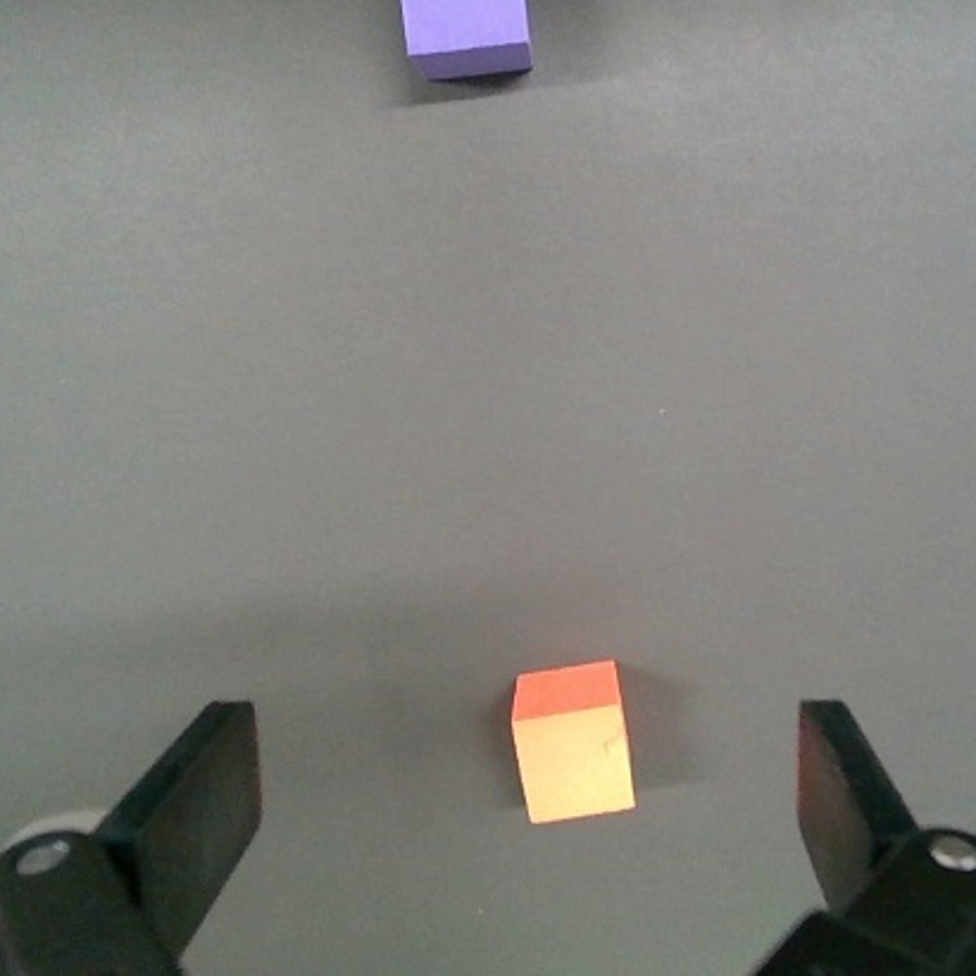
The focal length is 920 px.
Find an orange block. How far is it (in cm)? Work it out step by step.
Location: (567, 712)
Endpoints: (560, 670), (583, 816)
Size in the image = sqrt((583 - 560)^2 + (816 - 670)^2) = 148 px
True size ≈ 8.2 cm
Distance from the camera = focal length * true size / size in the image = 920 * 8.2 / 148 = 51.0 cm
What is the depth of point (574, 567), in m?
0.556
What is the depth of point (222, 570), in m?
0.558
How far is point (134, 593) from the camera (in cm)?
56.0
